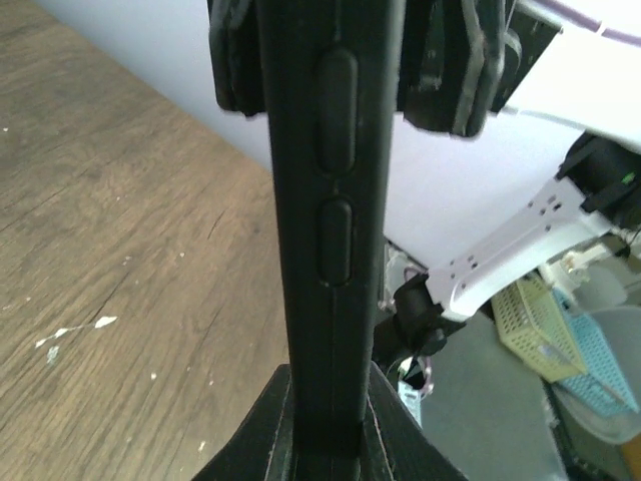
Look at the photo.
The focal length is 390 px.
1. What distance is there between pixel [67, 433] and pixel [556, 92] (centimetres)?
43.1 centimetres
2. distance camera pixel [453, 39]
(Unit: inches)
The camera is 2.7 inches from pixel [453, 39].
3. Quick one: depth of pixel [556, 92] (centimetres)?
Close to 25.3 centimetres.
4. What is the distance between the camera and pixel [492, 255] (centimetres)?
Close to 43.8 centimetres.
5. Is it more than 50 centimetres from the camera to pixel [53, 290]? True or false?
false
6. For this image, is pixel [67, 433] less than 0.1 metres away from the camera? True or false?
false
